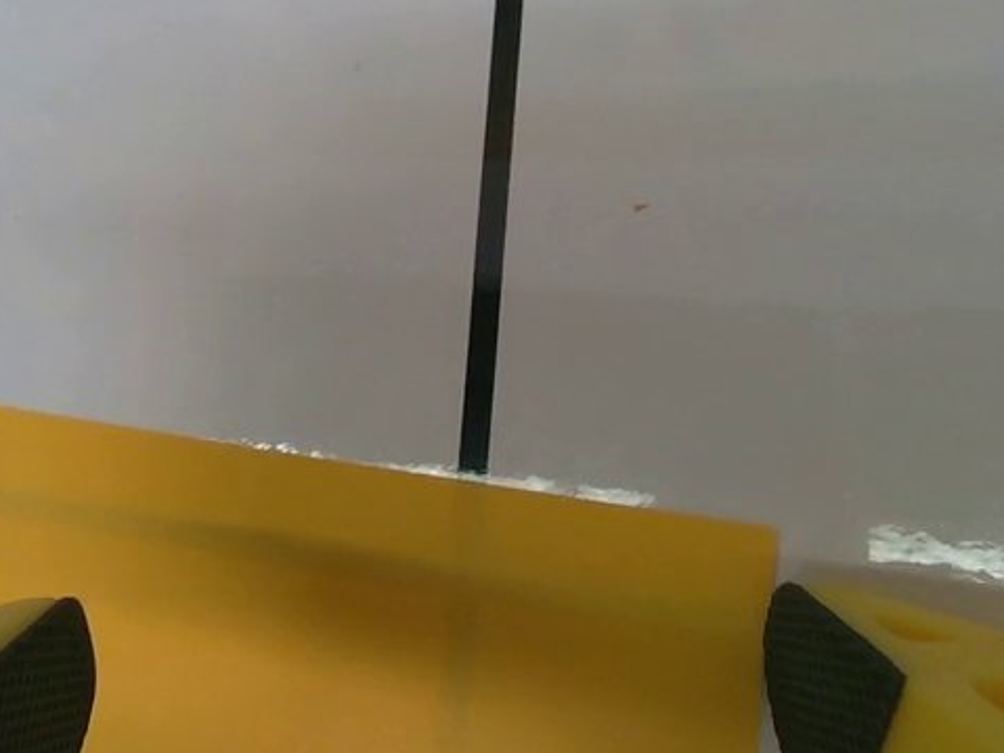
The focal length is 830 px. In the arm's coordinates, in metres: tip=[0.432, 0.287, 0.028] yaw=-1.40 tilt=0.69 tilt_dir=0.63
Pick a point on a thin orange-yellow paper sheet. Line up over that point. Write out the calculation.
Thin orange-yellow paper sheet: at (338, 642)
Spot straight below the gripper: (464, 613)
Gap right in the image: about -0.018 m
Gap up in the image: about -0.004 m
Image right, in the arm's axes = (cos(yaw), sin(yaw)) = (cos(-1.40), sin(-1.40)) = (0.170, -0.985)
Image up, in the arm's axes = (-sin(yaw), cos(yaw)) = (0.985, 0.170)
Move = gap right * image right + gap up * image up = -0.018 * (0.170, -0.985) + (-0.004) * (0.985, 0.170) = (-0.007, 0.017) m
Goal = tip + move = (0.432, 0.287) + (-0.007, 0.017) = (0.425, 0.304) m
Distance to move = sqrt((-0.007)^2 + 0.017^2) = 0.018 m
Lined up already (within 0.02 m)? 0.018 < 0.02, so yes
